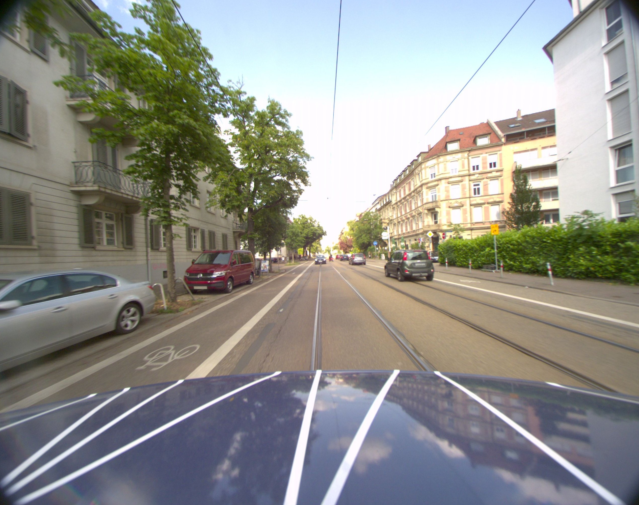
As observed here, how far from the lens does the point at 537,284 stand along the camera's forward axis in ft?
32.6

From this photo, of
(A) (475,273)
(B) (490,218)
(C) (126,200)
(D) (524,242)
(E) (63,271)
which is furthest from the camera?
(B) (490,218)

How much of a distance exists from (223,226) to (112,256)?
1153 cm

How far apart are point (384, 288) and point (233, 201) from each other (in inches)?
409

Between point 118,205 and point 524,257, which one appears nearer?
point 118,205

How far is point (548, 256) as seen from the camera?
10.9 metres

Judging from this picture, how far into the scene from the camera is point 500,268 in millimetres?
13744

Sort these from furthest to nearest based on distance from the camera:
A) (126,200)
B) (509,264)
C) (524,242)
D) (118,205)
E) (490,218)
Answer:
(490,218) > (509,264) > (524,242) > (118,205) > (126,200)

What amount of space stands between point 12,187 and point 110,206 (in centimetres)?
327

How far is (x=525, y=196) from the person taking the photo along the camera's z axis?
87.3 ft

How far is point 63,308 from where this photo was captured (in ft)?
12.5

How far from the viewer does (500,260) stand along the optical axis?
13750 mm

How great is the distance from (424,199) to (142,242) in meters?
36.6

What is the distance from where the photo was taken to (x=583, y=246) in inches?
372

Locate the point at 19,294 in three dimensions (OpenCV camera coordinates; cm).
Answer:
(-446, 63, 341)

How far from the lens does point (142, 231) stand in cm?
1217

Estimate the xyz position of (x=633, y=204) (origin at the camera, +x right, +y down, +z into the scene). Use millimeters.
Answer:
(16923, -2555, 12380)

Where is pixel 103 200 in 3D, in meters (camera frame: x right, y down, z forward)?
(-8.76, -2.09, 9.34)

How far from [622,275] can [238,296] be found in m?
14.7

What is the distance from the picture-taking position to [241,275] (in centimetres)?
1145

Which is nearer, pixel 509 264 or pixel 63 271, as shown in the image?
pixel 63 271

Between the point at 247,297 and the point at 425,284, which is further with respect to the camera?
the point at 425,284

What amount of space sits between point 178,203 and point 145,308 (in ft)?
13.3
